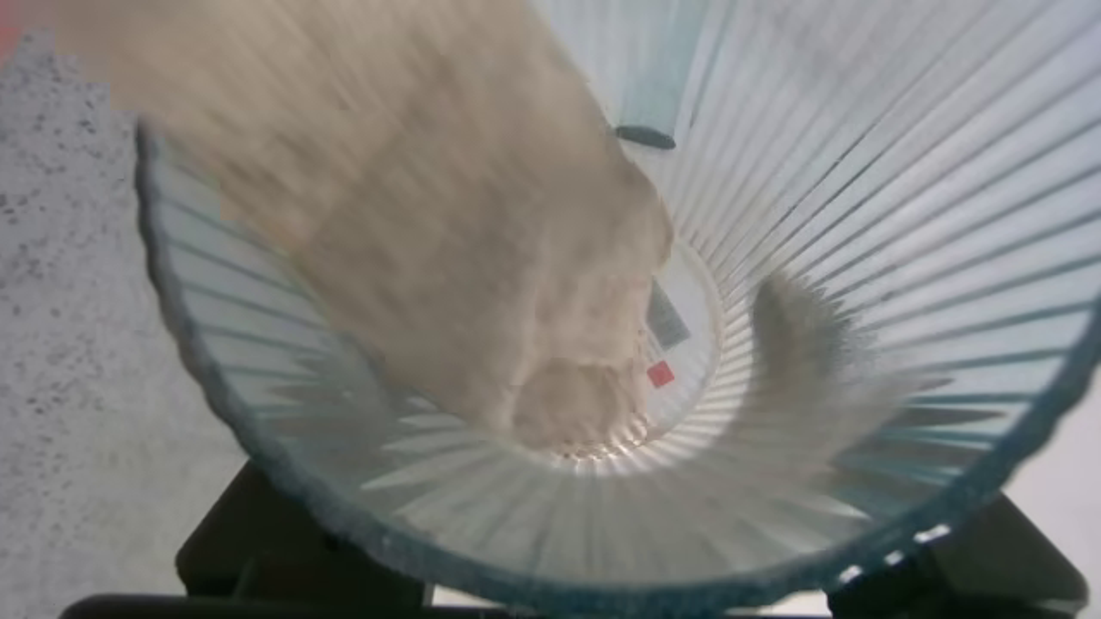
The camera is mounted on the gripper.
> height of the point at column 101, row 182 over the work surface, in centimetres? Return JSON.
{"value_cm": 0.0}
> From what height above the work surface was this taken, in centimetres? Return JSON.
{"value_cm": 15.3}
